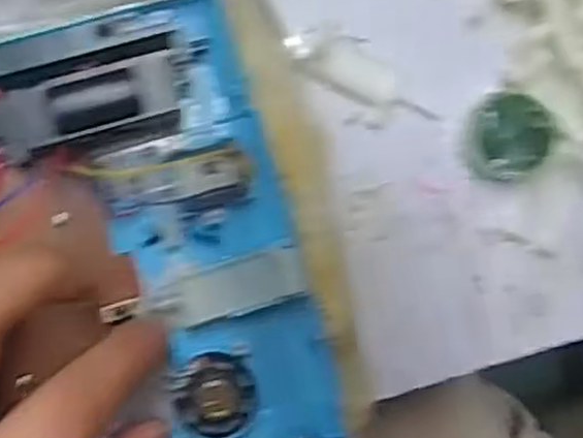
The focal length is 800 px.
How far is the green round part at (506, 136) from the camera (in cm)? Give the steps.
Edge pixels: (463, 136), (560, 136)
Physical size ≈ 3.7 cm
Size in the image = 560 - 463 = 97 px
Distance = focal length · physical size / size in the image = 800 · 3.7 / 97 = 30.5 cm
